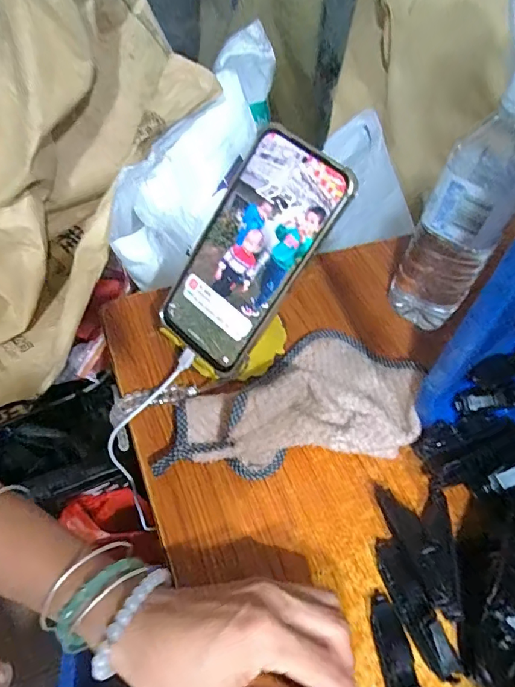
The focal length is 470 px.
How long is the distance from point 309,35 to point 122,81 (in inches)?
25.38

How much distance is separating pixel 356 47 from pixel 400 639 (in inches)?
38.46

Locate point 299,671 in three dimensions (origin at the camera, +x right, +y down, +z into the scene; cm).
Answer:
(2.0, 16.0, 22.7)

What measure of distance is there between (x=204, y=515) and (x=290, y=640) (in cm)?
11.3

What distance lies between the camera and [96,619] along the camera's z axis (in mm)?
239

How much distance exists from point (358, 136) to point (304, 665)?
670mm

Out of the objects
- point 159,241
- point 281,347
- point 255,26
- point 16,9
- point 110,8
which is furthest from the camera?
point 255,26

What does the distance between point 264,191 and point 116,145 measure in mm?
521

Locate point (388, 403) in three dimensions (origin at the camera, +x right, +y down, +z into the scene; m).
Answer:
(0.107, 0.049, 0.383)

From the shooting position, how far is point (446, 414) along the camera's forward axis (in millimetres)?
357

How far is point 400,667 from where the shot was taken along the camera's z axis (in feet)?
0.888

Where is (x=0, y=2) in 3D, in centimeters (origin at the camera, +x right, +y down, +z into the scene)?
(-32.1, -42.5, 58.6)

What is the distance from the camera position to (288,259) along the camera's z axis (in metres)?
0.323

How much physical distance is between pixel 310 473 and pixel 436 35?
0.993m

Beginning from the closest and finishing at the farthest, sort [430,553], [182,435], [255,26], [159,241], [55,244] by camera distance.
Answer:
[430,553]
[182,435]
[159,241]
[55,244]
[255,26]

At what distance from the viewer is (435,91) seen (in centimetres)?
102.4

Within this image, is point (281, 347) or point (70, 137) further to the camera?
point (70, 137)

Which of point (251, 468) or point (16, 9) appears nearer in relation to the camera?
point (251, 468)

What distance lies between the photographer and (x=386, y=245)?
519mm

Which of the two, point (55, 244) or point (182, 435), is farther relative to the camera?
point (55, 244)

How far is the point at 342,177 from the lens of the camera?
30.3cm

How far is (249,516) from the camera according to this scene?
1.074 feet

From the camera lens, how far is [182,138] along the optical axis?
0.740 metres
